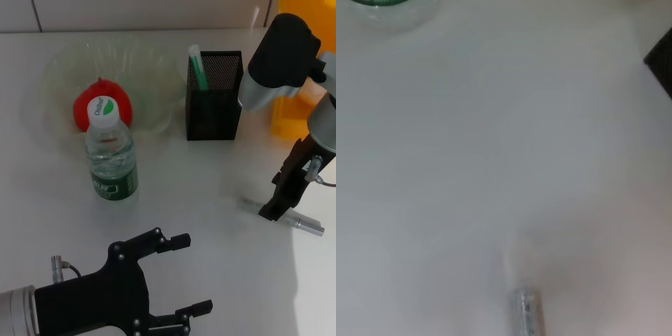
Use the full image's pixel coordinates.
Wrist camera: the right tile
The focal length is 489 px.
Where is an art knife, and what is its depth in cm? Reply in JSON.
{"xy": [529, 321], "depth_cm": 21.0}
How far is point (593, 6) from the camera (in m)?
0.25
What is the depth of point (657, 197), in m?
0.23
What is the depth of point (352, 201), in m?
0.23
